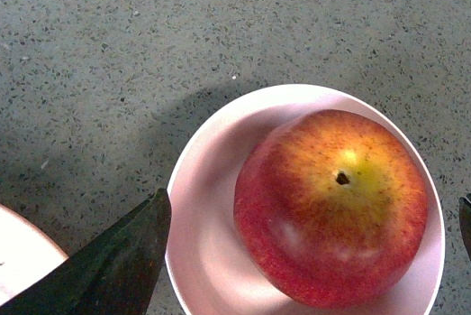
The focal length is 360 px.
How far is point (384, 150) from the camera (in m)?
0.134
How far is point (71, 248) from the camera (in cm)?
16.2
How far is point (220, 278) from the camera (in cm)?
16.1
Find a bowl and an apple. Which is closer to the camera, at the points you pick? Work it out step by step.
Bowl: at (226, 297), depth ≈ 15.6 cm
Apple: at (330, 204), depth ≈ 11.9 cm
Comparison: 11.9 < 15.6
Closer to the camera: apple
